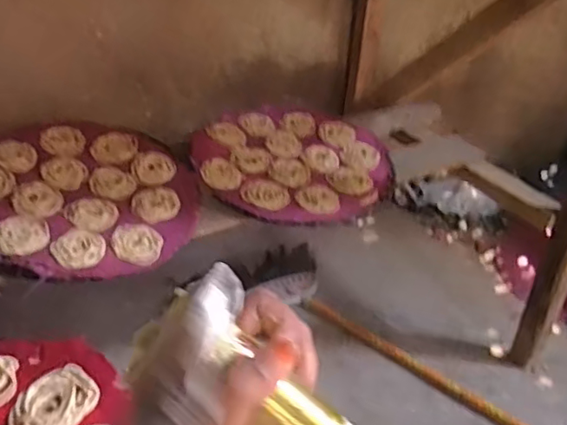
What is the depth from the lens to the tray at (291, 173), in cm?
104.8
